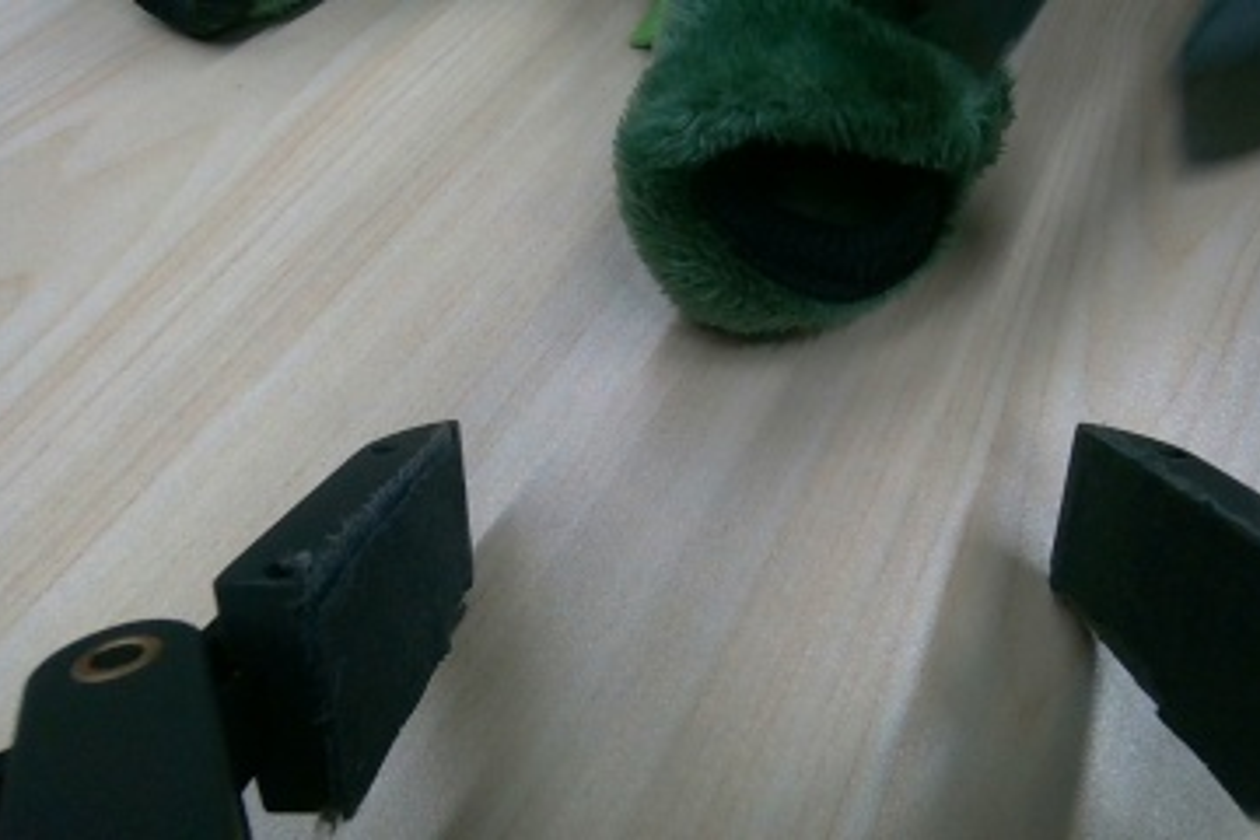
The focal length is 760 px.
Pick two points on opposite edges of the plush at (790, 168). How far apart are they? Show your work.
Physical size ~ 4.9 cm
Edge pixels: (617, 168), (981, 168)
Size in pixels = 981 - 617 = 364 px
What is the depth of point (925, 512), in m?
0.109
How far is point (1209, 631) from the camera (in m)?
0.070
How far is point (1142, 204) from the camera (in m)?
0.136
